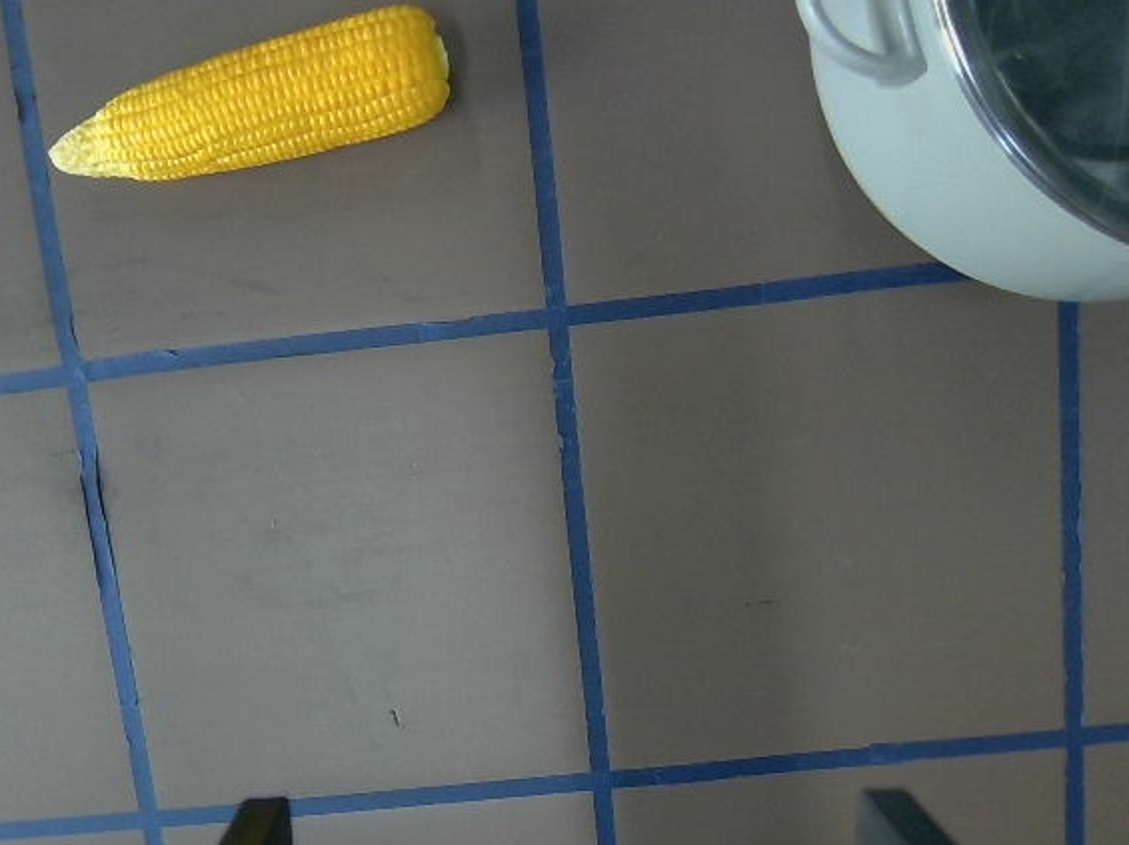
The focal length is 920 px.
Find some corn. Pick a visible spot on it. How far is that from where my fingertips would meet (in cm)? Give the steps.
Where the fingertips would meet: at (566, 814), depth ≈ 16.0 cm
Corn: at (260, 102), depth ≈ 39.4 cm
Forward = object depth - fingertip depth = 39.4 - 16.0 = 23.4 cm
Right of the fingertips ≈ -11.3 cm
Down from the fingertips ≈ -21.8 cm
Total distance = sqrt(forward^2 + right^2 + down^2) = sqrt(23.4^2 + (-11.3)^2 + (-21.8)^2) = 33.9 cm
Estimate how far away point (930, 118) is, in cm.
31.2
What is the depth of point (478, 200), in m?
0.44
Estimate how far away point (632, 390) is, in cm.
45.0
